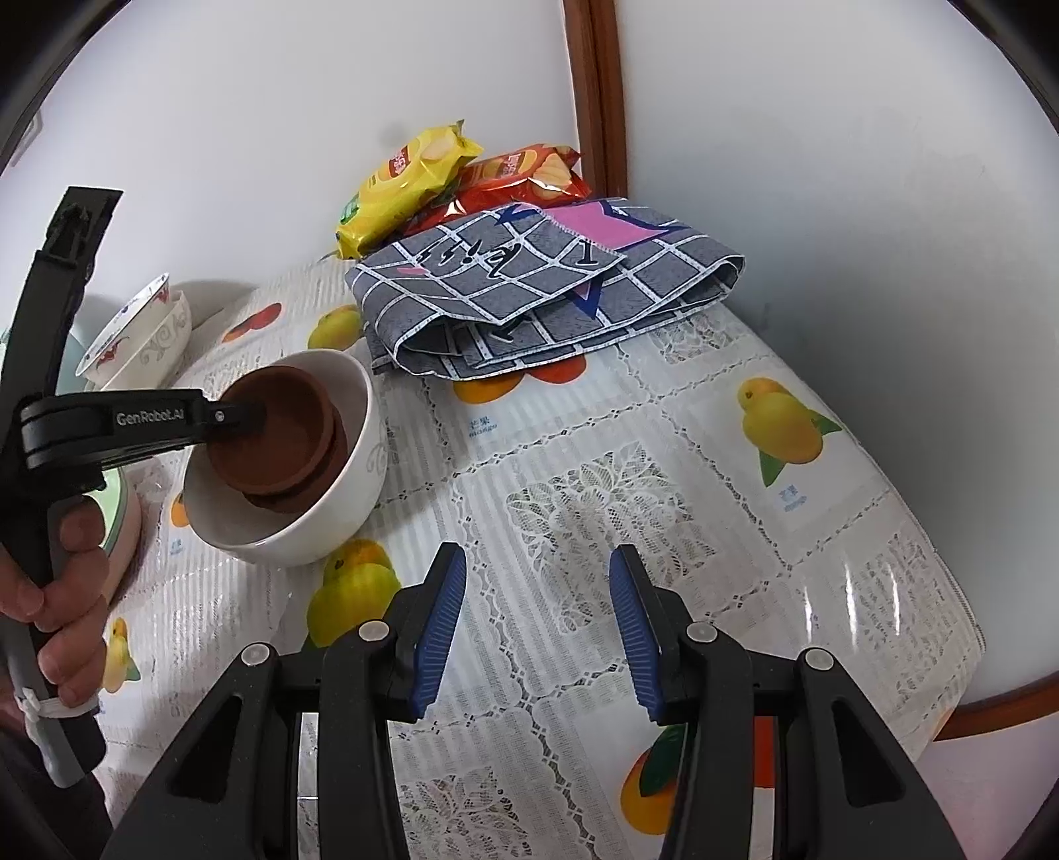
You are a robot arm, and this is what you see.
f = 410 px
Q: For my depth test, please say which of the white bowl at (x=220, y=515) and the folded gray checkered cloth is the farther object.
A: The folded gray checkered cloth.
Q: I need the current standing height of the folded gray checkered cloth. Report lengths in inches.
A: 2.4 in.
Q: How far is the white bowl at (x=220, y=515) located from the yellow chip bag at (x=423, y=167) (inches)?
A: 13.8 in.
